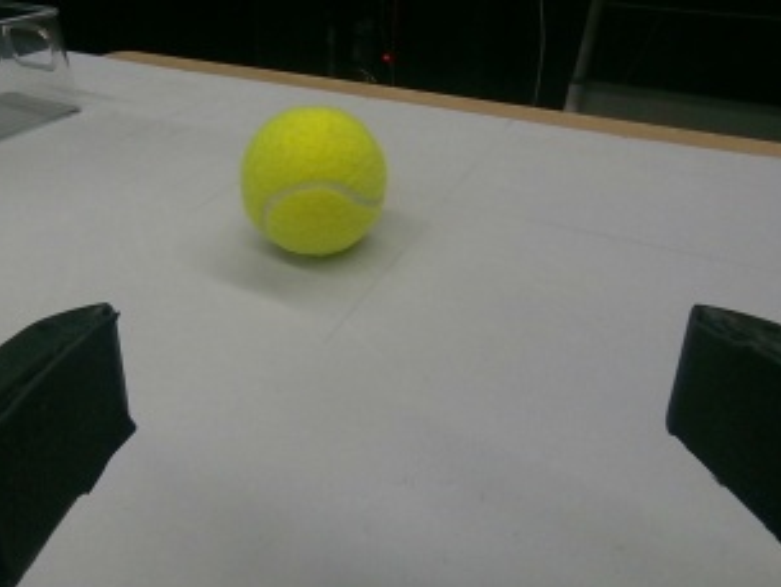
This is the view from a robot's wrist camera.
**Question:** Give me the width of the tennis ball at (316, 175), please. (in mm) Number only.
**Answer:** 62

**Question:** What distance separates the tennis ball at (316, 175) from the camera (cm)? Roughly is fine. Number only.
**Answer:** 22

